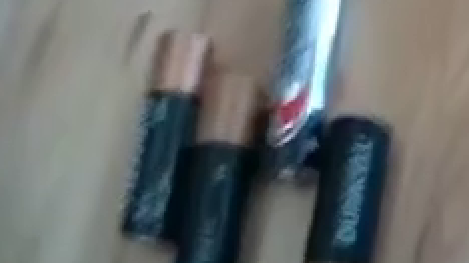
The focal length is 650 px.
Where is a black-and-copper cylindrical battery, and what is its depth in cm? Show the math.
Pixel: (169, 121)
Edges: (138, 130), (193, 140)
Apparent span = √((193 − 138)² + (140 − 130)²) = 56 px
Physical span ≈ 1.3 cm
Depth = focal length × physical span / apparent span = 650 × 1.3 / 56 = 15.1 cm
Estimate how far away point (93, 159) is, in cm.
15.8
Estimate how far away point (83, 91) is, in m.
0.16
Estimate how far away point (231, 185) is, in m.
0.14
